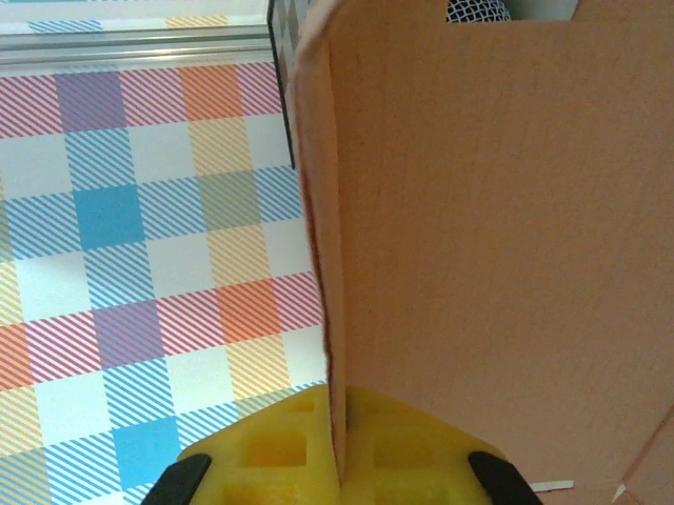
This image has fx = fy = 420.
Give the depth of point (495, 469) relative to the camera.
About 2.3 inches from the camera.
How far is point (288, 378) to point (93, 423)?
They're about 11.1 inches apart.
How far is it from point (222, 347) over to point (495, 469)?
I get 24.0 inches.
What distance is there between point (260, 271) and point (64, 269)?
Roughly 10.9 inches.
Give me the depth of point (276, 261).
Depth: 25.7 inches.
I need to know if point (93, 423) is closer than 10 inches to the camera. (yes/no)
No
